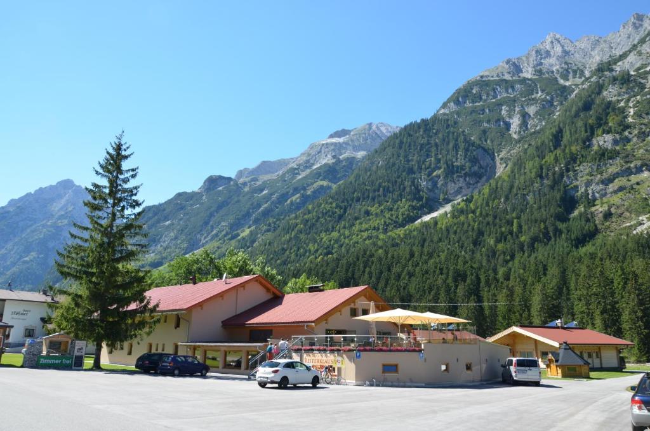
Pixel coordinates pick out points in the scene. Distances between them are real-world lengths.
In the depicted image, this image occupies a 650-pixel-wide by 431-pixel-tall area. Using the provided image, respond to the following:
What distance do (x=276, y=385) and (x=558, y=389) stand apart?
57.5 feet

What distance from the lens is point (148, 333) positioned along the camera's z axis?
118ft

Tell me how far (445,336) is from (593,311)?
197 ft

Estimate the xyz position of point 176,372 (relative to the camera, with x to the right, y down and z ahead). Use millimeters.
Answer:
(-9812, 10335, 29875)

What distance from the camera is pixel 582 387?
30.4 metres

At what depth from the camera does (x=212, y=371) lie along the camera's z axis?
115 ft

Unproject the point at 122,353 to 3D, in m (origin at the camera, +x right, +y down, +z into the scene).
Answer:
(-19.59, 13.37, 43.78)

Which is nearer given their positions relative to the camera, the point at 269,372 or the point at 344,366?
the point at 269,372

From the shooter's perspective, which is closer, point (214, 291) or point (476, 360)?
point (476, 360)

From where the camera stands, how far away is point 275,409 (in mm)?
14586

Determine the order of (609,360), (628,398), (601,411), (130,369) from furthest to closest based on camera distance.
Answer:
(609,360)
(130,369)
(628,398)
(601,411)

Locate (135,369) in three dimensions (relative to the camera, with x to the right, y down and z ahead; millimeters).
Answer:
(-15233, 12350, 36438)

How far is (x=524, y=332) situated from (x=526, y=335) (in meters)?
0.74

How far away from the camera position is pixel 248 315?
39.2m

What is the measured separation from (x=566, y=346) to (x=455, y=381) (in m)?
20.4

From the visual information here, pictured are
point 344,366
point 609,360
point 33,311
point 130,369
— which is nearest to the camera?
point 344,366

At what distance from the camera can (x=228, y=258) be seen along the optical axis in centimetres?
7375

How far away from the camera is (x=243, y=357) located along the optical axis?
3366cm

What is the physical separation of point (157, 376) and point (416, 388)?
1601cm

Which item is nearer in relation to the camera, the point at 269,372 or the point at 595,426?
the point at 595,426

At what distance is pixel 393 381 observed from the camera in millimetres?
27703

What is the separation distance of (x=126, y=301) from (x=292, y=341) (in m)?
12.8

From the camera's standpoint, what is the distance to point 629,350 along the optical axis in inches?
2719
